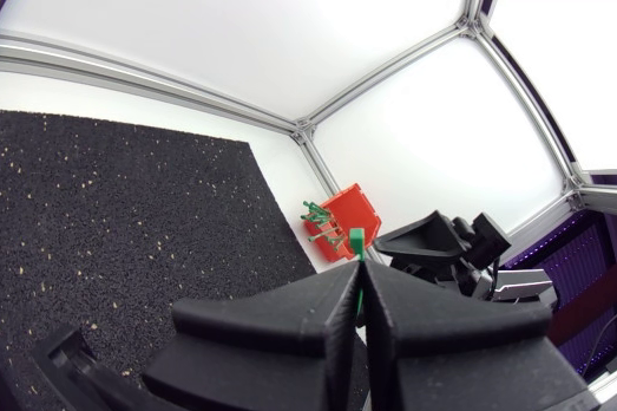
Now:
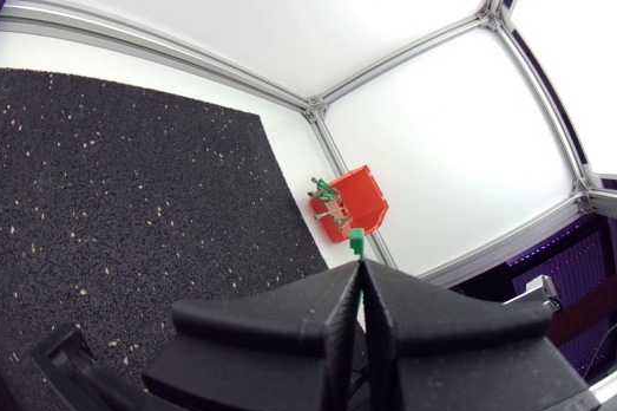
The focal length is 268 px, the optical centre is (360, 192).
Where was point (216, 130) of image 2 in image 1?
[207, 161]
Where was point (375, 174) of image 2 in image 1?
[366, 191]
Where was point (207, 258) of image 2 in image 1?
[208, 287]
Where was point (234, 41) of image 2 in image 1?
[218, 71]
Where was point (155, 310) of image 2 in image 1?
[163, 339]
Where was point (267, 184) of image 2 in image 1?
[260, 211]
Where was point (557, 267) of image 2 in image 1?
[556, 264]
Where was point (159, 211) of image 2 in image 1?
[160, 246]
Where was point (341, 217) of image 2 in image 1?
[335, 237]
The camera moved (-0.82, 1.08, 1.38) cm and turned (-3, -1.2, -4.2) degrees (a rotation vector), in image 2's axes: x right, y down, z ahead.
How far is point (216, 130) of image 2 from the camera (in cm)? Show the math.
Match in image 1: (207, 161)
Lens distortion: too large to triangulate
Estimated depth ≈ 40.4 cm
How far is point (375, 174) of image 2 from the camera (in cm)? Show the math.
Match in image 1: (366, 191)
Lens distortion: small
Without the rotation = (366, 191) rotated by (3, 1.2, 4.2) degrees = (372, 178)
Disparity in y = 178 − 174 = 4 px, too small to triangulate
Estimated depth ≈ 90.5 cm
